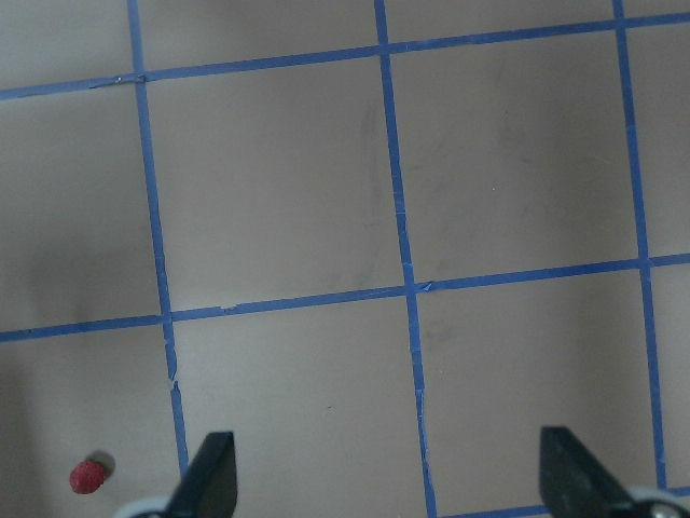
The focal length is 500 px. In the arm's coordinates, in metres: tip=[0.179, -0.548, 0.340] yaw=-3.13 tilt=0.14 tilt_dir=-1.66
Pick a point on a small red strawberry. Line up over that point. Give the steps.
Small red strawberry: pixel (87, 477)
Going straight down, the gripper lands at: (358, 330)
Error right in the picture ≈ -0.262 m
Error up in the picture ≈ -0.134 m
Picture right, in the arm's axes = (cos(yaw), sin(yaw)) = (cos(-3.13), sin(-3.13)) = (-1.000, -0.012)
Picture up, in the arm's axes = (-sin(yaw), cos(yaw)) = (0.012, -1.000)
Move = error right × picture right + error up × picture up = -0.262 × (-1.000, -0.012) + (-0.134) × (0.012, -1.000) = (0.260, 0.137) m
Target = tip + move = (0.179, -0.548) + (0.260, 0.137) = (0.439, -0.411) m
Distance to move = √(0.260² + 0.137²) = 0.294 m
Lined up to begin with (within 0.02 m)? 0.294 ≥ 0.02, so no
